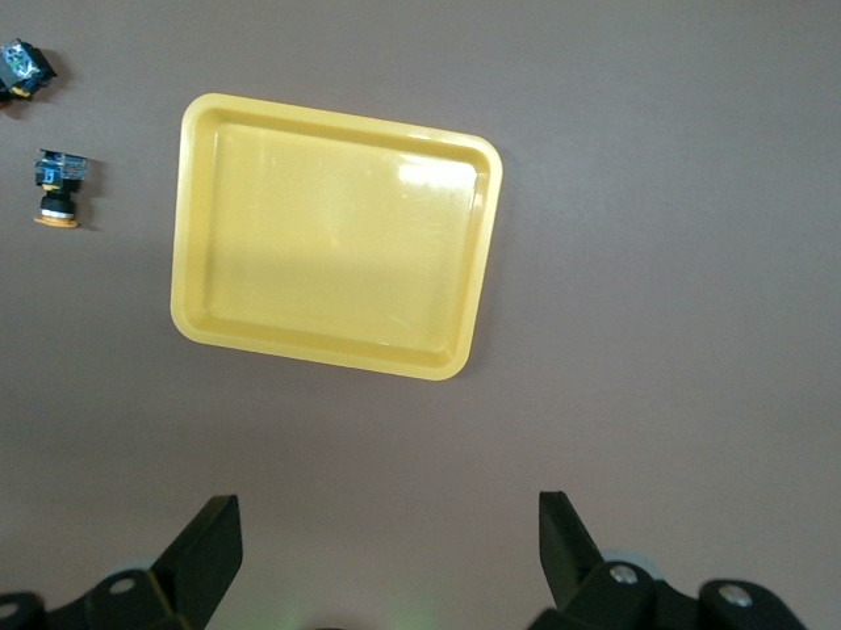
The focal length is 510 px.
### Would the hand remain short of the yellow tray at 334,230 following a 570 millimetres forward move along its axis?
no

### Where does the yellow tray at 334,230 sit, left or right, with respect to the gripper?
I'd say left.

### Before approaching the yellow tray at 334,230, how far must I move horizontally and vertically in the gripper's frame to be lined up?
The gripper should go 84 millimetres to the left and 109 millimetres up.

